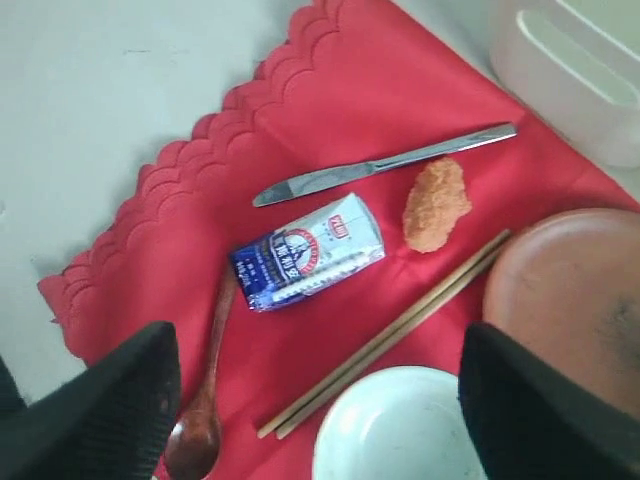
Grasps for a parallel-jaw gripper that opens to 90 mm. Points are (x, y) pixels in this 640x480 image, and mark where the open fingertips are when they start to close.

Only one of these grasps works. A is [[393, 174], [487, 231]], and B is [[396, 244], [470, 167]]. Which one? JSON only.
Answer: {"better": "A", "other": "blocked"}

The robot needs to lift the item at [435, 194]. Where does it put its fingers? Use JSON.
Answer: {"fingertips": [[397, 181], [472, 233]]}

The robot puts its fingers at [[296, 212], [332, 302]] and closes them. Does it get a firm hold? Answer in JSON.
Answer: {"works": true}

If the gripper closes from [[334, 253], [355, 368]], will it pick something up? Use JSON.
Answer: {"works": false, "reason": "finger_hits_object"}

